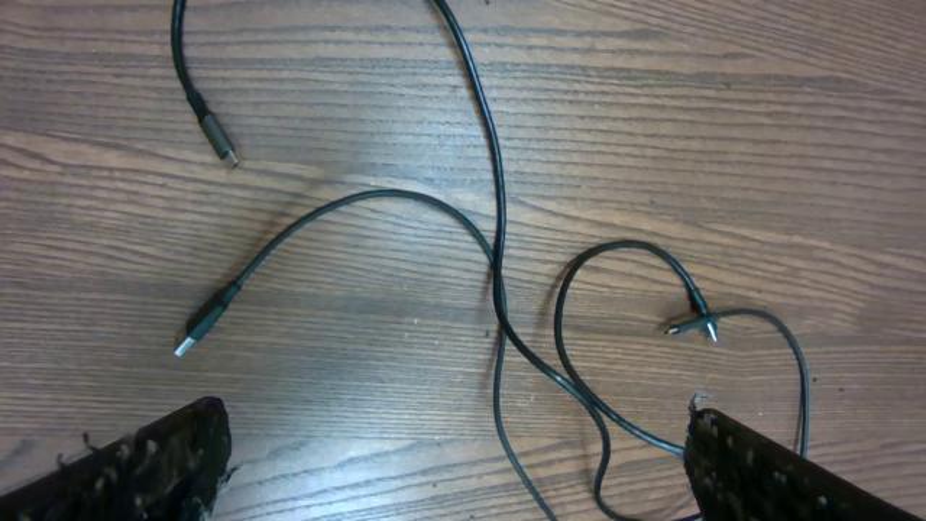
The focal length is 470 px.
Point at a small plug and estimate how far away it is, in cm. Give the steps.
Position in the image: (207, 316)
Endpoints: (185, 338), (238, 285)
Size in pixels = √((238 − 185)² + (338 − 285)²) = 75 px
True size ≈ 3.8 cm
Depth = focal length × true size ÷ size in pixels = 470 × 3.8 ÷ 75 = 23.8 cm
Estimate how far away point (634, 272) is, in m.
0.325
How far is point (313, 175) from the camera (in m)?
0.268
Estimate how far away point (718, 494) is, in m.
0.085
